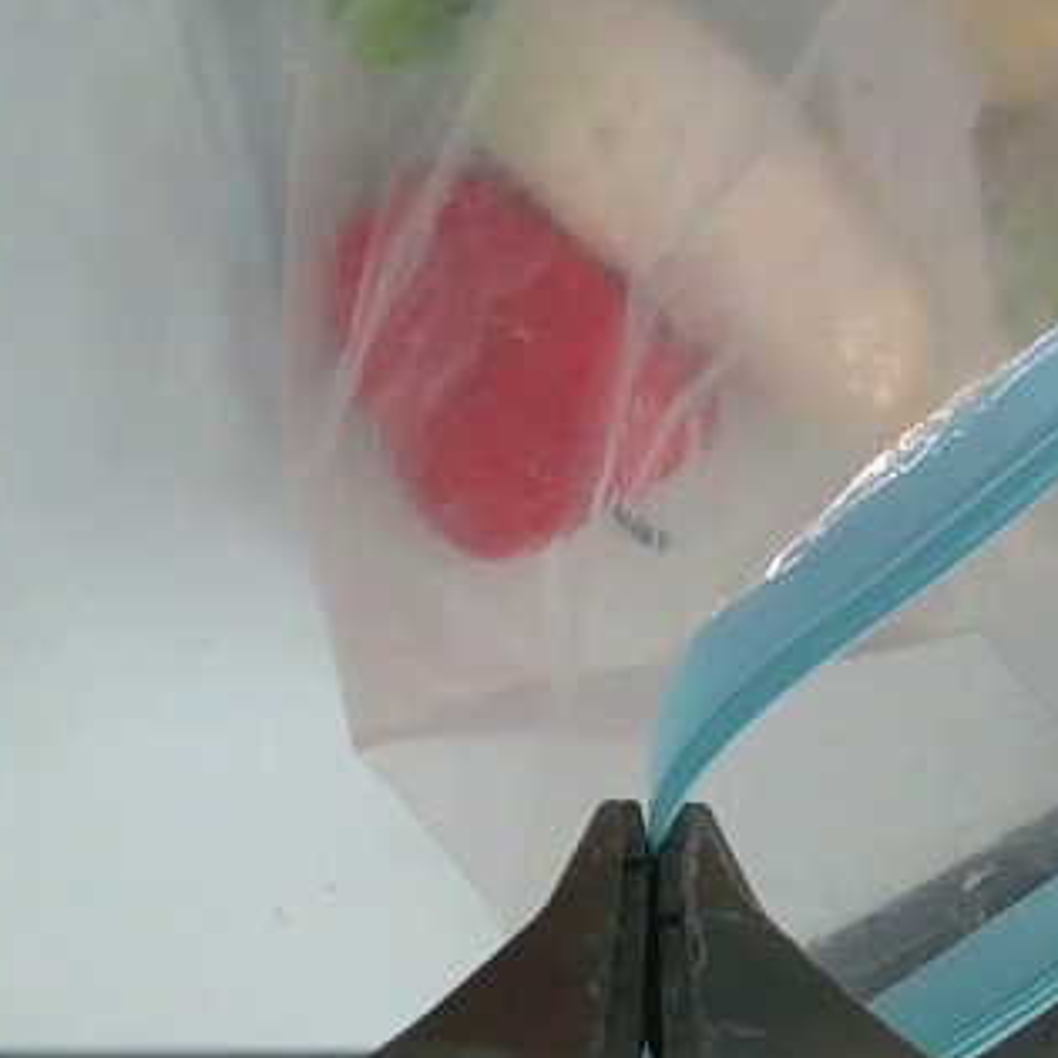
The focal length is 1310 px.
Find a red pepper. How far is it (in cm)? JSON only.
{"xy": [518, 398], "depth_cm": 30.7}
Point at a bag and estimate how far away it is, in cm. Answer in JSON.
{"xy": [760, 213], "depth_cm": 32.2}
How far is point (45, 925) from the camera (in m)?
0.310
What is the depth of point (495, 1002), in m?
0.088
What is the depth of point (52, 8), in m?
0.275
